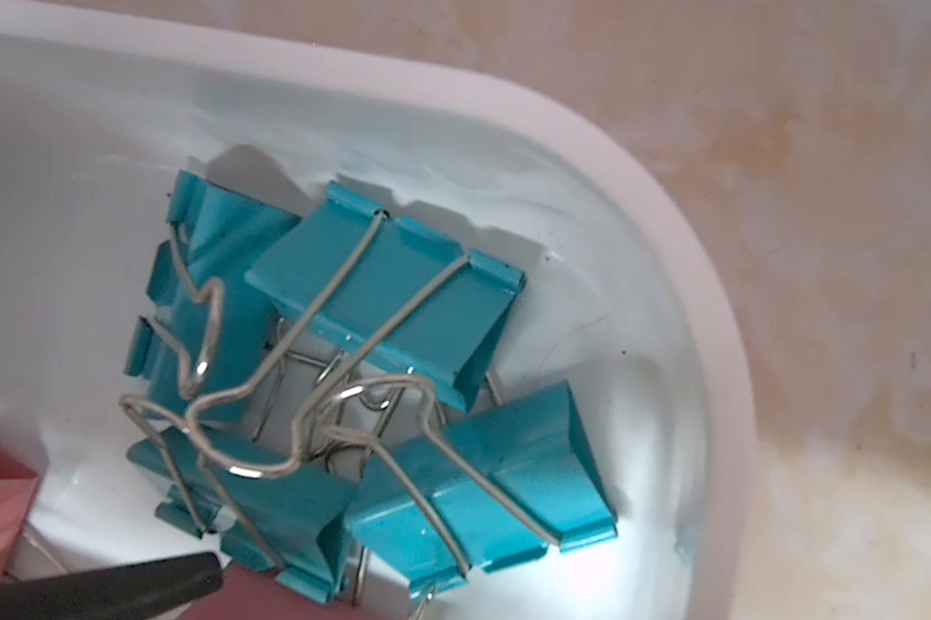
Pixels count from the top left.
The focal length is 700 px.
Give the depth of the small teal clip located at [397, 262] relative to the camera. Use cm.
16.5 cm

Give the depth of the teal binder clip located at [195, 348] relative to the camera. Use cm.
17.5 cm

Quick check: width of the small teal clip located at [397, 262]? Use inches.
1.3 in

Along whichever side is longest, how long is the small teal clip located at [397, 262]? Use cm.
5.5 cm

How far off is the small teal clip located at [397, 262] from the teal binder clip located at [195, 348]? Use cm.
5.6 cm

